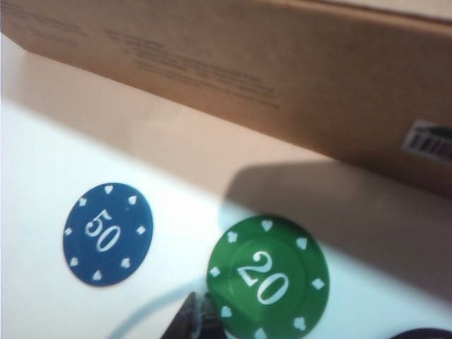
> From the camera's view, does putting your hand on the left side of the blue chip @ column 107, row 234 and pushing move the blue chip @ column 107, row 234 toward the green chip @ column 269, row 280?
Yes
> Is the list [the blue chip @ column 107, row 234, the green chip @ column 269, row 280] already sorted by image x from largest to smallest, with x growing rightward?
No
